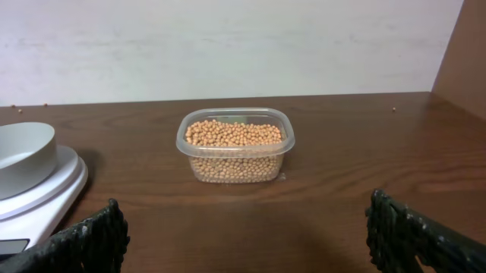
Sideways distance, fingertips to the scale @ (45,189) in cm? Use signs: + is right.
=> -23.6
What advance is still needed to bring the fingertips level with the scale @ (45,189) in cm?
=> 16.7
